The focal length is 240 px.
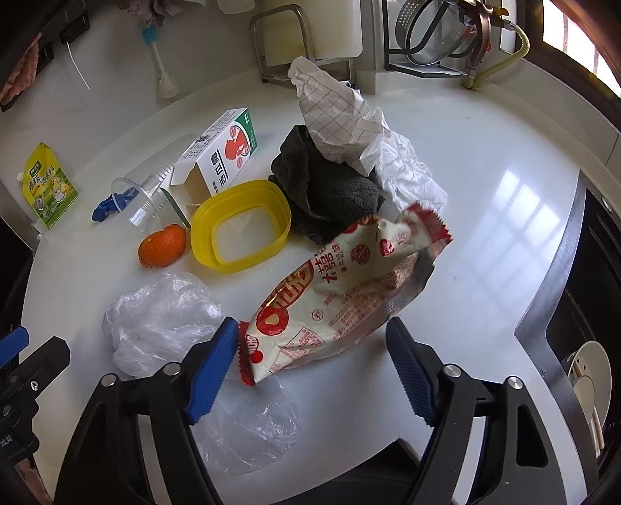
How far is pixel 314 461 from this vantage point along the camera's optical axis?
0.090 meters

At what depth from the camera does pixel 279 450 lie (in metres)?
0.095

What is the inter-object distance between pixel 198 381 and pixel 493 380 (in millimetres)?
148

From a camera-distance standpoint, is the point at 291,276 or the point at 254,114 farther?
the point at 254,114

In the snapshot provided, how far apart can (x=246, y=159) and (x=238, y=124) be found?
39mm

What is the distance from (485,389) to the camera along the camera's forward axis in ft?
0.199

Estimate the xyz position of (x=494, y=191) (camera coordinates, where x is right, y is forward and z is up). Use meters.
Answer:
(0.172, 0.168, 0.069)

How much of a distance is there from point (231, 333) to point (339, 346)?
0.165 ft

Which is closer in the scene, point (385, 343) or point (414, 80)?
point (385, 343)

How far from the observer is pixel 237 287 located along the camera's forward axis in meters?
0.148

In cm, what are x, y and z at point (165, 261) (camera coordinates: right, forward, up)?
(-11.2, 15.7, 0.3)

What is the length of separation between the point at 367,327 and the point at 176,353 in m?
0.098

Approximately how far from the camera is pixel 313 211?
14.4 centimetres

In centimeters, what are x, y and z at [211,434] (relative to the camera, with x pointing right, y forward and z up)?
(-5.6, 10.0, -9.5)

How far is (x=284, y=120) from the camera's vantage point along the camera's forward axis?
0.881 ft

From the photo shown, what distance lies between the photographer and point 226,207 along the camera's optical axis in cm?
17.8

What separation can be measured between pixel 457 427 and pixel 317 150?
6.33 inches

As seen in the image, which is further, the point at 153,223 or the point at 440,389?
the point at 153,223

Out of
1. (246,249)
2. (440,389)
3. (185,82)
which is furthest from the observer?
(185,82)

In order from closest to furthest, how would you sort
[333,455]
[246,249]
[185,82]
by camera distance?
[333,455] → [246,249] → [185,82]

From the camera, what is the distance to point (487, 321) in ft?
0.375

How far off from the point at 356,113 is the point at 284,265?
103 millimetres

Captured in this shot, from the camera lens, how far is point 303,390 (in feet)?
0.366
